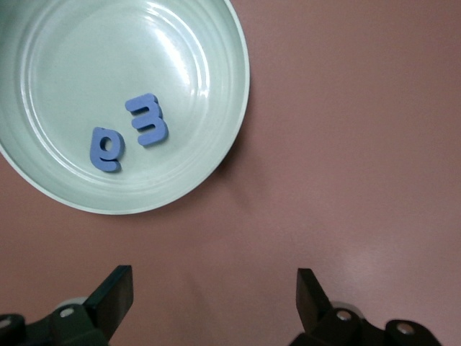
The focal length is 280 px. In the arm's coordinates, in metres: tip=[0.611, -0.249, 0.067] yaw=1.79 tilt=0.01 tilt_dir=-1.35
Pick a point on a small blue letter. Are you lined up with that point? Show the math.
Small blue letter: at (103, 158)
Going straight down, the gripper lands at: (221, 242)
Gap right in the picture ≈ -0.091 m
Gap up in the picture ≈ 0.074 m
Picture right, in the arm's axes = (cos(yaw), sin(yaw)) = (cos(1.79), sin(1.79)) = (-0.217, 0.976)
Picture up, in the arm's axes = (-sin(yaw), cos(yaw)) = (-0.976, -0.217)
Move = gap right × picture right + gap up × picture up = -0.091 × (-0.217, 0.976) + 0.074 × (-0.976, -0.217) = (-0.052, -0.105) m
Target = tip + move = (0.611, -0.249) + (-0.052, -0.105) = (0.559, -0.354) m
Distance to move = √((-0.052)² + (-0.105)²) = 0.117 m
Lined up (within 0.02 m)? 0.117 ≥ 0.02, so no
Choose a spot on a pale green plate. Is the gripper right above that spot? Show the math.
Pale green plate: at (77, 58)
Going straight down, the gripper lands at: (221, 242)
Gap right in the picture ≈ -0.111 m
Gap up in the picture ≈ 0.154 m
Picture right, in the arm's axes = (cos(yaw), sin(yaw)) = (cos(1.79), sin(1.79)) = (-0.217, 0.976)
Picture up, in the arm's axes = (-sin(yaw), cos(yaw)) = (-0.976, -0.217)
Move = gap right × picture right + gap up × picture up = -0.111 × (-0.217, 0.976) + 0.154 × (-0.976, -0.217) = (-0.126, -0.142) m
Target = tip + move = (0.611, -0.249) + (-0.126, -0.142) = (0.485, -0.391) m
Distance to move = √((-0.126)² + (-0.142)²) = 0.190 m
Lined up (within 0.02 m)? 0.190 ≥ 0.02, so no
